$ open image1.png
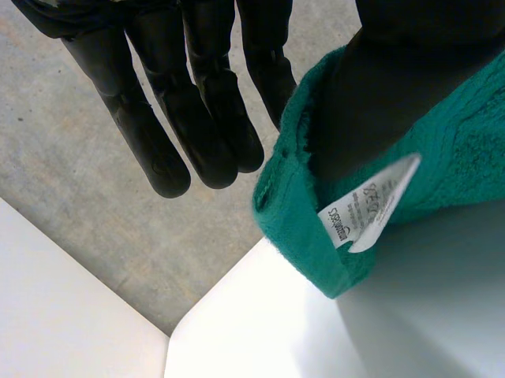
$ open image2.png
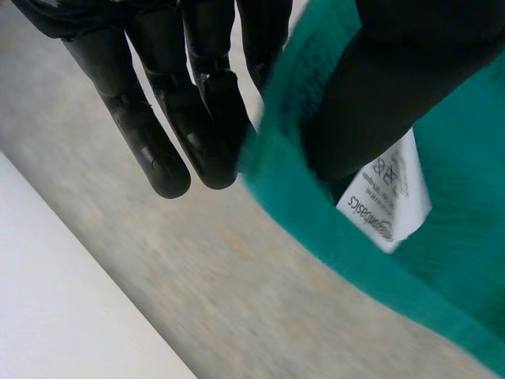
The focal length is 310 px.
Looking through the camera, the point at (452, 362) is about 44.7 cm away.
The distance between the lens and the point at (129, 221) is 66.8 cm.
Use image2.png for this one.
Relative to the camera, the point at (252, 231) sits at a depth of 58.3 cm.
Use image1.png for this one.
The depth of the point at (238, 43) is 59.2 cm.
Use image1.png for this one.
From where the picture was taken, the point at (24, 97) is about 54.0 cm away.
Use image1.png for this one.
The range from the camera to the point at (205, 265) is 63.2 cm.
